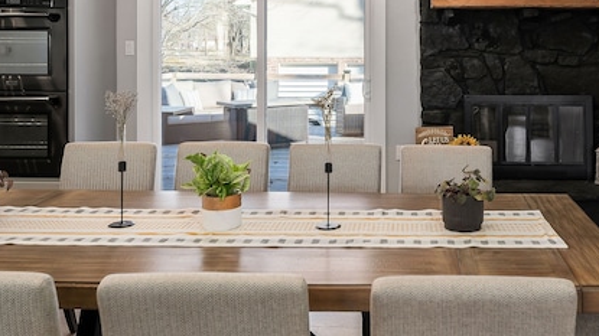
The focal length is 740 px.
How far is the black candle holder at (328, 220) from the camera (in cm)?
243.0
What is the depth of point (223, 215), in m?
2.352
